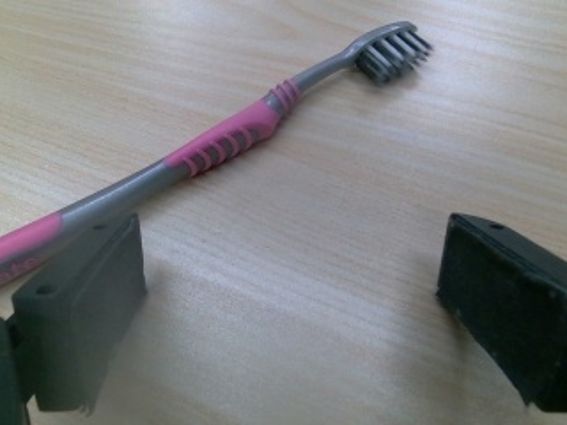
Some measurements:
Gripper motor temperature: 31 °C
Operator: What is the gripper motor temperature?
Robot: The gripper motor temperature is 31 °C.
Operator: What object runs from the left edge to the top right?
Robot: A pink and grey toothbrush
Operator: From the camera's point of view, which is nearer: the point at <420, 75> or the point at <192, 208>?
Robot: The point at <192, 208> is closer.
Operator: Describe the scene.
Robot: A pink and grey toothbrush lies diagonally on a light wood-grain surface, with its dark bristles toward the top right. Two dark gripper fingers show at the lower left and right, with open space between them.
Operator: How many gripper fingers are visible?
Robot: Two fingers
Operator: The point at <110, 328> is it farther from camera than the toothbrush at <220, 147>? Reply YES or NO.
Robot: NO.
